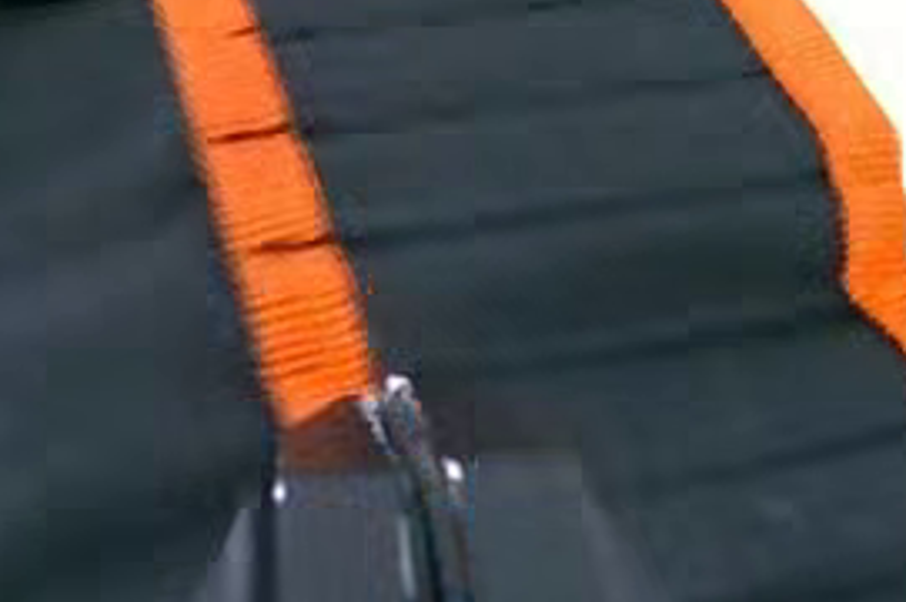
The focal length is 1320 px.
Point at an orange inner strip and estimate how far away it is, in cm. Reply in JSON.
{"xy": [295, 279], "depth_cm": 13.7}
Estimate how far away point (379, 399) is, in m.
0.104
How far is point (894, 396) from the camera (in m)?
0.131
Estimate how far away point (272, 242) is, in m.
0.140
